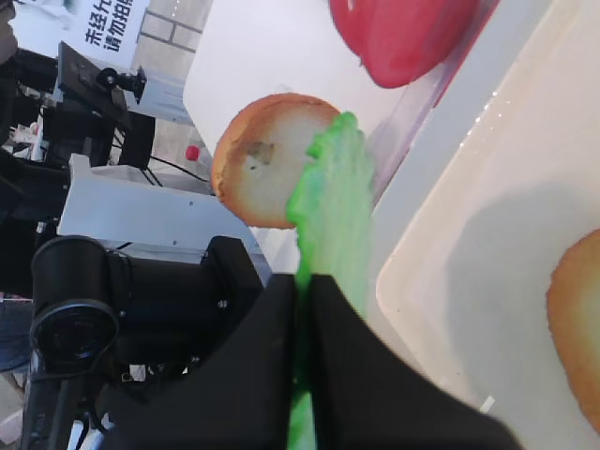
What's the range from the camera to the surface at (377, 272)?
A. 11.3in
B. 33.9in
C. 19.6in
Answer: A
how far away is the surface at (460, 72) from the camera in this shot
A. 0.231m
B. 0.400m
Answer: A
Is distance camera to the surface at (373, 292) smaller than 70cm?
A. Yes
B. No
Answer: A
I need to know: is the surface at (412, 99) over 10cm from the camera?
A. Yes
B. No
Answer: A
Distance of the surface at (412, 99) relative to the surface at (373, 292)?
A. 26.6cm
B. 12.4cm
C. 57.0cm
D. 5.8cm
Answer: B
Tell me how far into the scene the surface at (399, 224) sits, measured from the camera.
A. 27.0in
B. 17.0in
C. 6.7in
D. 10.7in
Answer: D
